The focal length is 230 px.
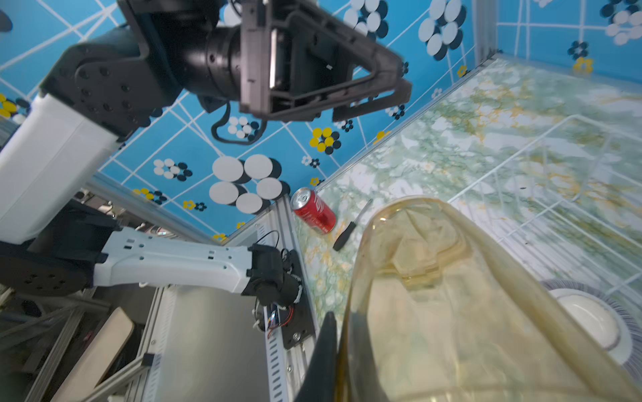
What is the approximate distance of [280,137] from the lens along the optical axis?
618 mm

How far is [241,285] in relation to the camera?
380 mm

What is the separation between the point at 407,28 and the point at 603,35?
1.239 feet

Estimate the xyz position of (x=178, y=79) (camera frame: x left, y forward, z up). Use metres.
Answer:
(0.141, 0.194, 0.094)

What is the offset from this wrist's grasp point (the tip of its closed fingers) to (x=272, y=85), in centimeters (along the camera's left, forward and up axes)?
(3.8, 3.7, 11.1)

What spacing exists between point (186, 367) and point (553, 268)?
783mm

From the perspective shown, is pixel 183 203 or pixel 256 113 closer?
pixel 256 113

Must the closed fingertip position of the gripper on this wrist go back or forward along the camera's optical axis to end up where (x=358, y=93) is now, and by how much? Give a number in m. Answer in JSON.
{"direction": "forward", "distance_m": 0.035}

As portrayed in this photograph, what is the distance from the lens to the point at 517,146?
1.442 ft

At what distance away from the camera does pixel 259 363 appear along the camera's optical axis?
0.462 meters

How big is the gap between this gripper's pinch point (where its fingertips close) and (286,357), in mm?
433

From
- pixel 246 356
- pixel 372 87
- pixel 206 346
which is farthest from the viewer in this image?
pixel 206 346

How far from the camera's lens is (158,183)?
1.904 ft

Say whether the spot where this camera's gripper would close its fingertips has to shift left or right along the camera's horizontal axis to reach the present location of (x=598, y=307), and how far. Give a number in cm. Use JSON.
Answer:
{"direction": "right", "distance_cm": 32.1}

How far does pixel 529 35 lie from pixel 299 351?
783 millimetres

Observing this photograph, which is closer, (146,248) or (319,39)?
(319,39)

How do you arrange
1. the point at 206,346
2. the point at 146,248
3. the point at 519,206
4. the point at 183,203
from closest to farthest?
1. the point at 146,248
2. the point at 519,206
3. the point at 206,346
4. the point at 183,203

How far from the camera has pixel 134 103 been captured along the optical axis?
18.2 cm

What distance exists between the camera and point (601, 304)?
0.276 m

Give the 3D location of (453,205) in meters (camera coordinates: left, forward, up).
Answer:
(-0.223, 0.439, -0.018)

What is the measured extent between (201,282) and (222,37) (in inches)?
13.04

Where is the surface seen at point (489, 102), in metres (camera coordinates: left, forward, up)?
(-0.353, 0.529, 0.206)

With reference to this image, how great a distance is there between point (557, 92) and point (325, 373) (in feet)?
2.117

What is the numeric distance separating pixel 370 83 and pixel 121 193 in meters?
0.708

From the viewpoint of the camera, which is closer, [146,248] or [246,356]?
[146,248]

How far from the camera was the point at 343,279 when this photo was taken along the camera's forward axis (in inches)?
18.52

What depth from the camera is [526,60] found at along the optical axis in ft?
1.776
